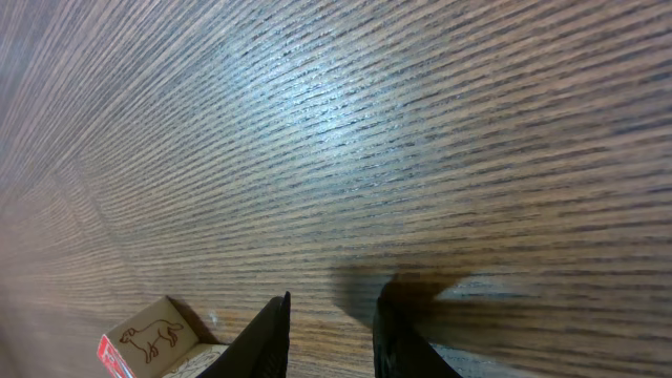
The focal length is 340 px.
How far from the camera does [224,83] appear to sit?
9.9 cm

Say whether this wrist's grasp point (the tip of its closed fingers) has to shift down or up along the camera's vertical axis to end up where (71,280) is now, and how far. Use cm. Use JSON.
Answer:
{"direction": "down", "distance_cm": 3.3}

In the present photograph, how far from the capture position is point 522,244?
6.9 centimetres

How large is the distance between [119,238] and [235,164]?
11.1cm

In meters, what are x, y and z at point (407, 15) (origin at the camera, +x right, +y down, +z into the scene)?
(0.015, -0.034, 0.066)

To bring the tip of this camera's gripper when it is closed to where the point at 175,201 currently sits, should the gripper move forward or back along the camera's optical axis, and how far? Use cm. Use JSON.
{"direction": "forward", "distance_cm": 3.9}

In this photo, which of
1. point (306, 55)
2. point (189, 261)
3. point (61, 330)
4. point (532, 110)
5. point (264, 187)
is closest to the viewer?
point (532, 110)

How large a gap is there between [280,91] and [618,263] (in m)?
0.081

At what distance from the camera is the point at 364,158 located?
8.2cm

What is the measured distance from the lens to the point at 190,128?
0.114 m

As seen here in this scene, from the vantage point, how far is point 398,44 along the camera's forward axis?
0.069 m

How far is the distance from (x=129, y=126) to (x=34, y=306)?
342 mm

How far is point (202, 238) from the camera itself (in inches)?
5.23

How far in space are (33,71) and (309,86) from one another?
0.165 meters

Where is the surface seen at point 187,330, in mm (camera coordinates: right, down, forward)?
(-69, 68, 161)

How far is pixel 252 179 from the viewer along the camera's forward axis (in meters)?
0.106

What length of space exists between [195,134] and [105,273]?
0.480 ft

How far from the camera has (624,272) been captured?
2.43 inches

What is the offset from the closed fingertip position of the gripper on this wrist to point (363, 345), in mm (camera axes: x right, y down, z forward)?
(10, 14, 10)

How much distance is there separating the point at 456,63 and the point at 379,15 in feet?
0.061

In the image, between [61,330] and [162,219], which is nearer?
[162,219]

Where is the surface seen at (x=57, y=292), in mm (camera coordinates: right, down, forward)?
(-229, 87, 280)

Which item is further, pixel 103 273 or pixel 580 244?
pixel 103 273

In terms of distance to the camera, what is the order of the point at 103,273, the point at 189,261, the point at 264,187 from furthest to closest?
the point at 103,273, the point at 189,261, the point at 264,187

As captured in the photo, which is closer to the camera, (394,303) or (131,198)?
(394,303)

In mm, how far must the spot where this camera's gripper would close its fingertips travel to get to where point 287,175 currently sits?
41

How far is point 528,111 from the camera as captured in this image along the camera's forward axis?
0.061m
